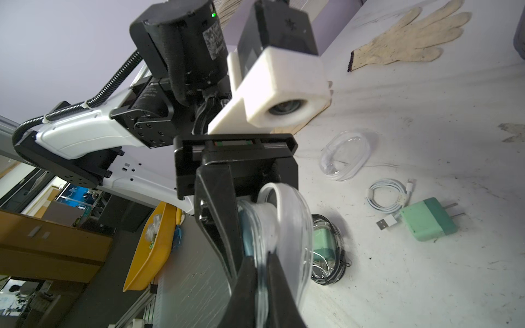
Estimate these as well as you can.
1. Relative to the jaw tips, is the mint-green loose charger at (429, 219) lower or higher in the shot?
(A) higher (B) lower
A
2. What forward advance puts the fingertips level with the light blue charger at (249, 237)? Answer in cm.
1.5cm
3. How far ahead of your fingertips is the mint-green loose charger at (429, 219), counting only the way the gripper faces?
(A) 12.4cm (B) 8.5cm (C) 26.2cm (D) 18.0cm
A
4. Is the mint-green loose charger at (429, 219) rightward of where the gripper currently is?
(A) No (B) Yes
B
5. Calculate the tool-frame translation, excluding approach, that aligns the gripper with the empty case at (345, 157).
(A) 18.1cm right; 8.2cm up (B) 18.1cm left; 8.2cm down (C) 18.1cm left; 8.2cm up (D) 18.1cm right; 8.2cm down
D
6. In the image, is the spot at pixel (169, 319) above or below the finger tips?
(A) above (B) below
B
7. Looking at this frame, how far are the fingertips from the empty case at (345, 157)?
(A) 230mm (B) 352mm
B
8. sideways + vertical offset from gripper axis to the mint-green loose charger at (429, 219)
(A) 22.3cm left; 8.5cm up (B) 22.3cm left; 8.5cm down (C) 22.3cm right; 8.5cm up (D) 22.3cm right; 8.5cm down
D
